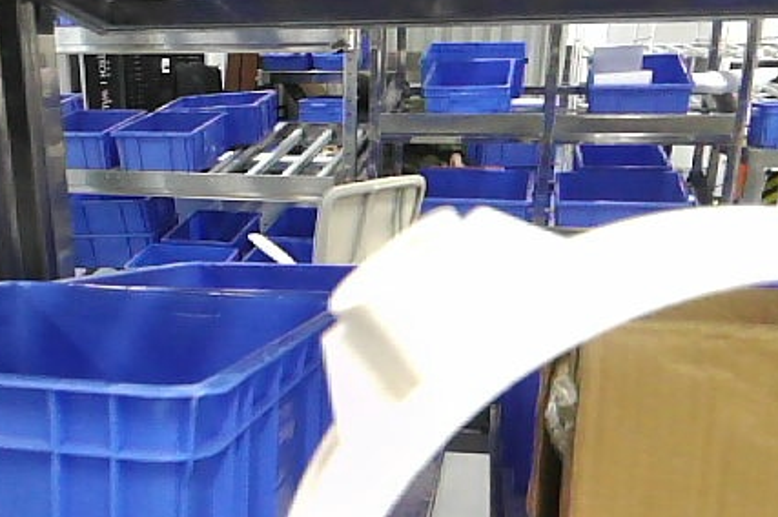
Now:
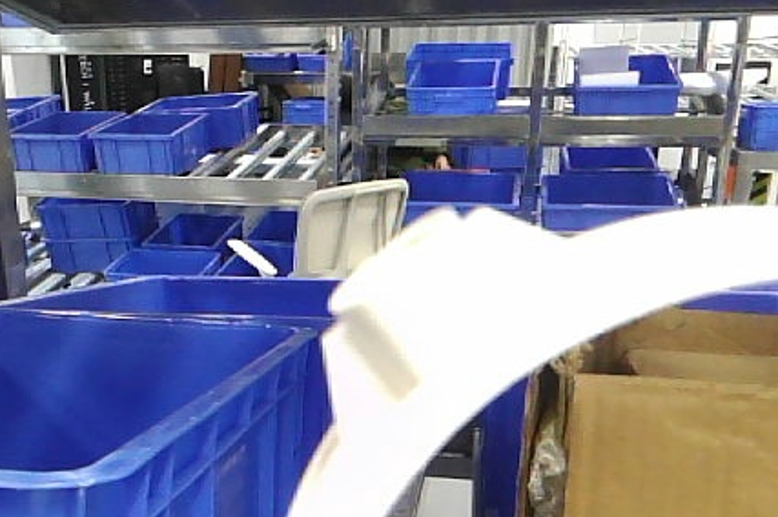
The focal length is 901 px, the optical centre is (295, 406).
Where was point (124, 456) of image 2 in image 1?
[223, 377]
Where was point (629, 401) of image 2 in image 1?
[630, 341]
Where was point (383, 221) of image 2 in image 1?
[400, 216]
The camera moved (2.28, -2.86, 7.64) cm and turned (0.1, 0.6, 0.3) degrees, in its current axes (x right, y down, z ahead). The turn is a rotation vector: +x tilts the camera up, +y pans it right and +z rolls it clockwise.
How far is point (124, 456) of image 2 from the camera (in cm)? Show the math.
In image 1: (223, 377)
Lens distortion: small
Corrected for the turn = (223, 377) rotated by (-0.1, -0.6, -0.3) degrees = (213, 379)
Shift in x = 213 − 124 = 89 px
Pixels from centre = 213 − 295 = -82 px
Depth = (focal length × move right − pixels from centre × move ahead) / shift = (901 × 2.28 − (-82) × 7.64) / 89 = (2054.28 − (-626.48)) / 89 = 2680.76 / 89 = 30.1 cm
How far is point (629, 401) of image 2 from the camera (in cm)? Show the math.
In image 1: (630, 341)
Lens distortion: small
Corrected for the turn = (630, 341) rotated by (-0.1, -0.6, -0.3) degrees = (619, 341)
Shift in y = 341 − 401 = -60 px
Pixels from centre = 341 − 406 = -65 px
Depth = (focal length × move down − pixels from centre × move ahead) / shift = (901 × (-2.86) − (-65) × 7.64) / (-60) = (-2576.86 − (-496.6)) / (-60) = -2080.26 / (-60) = 34.7 cm
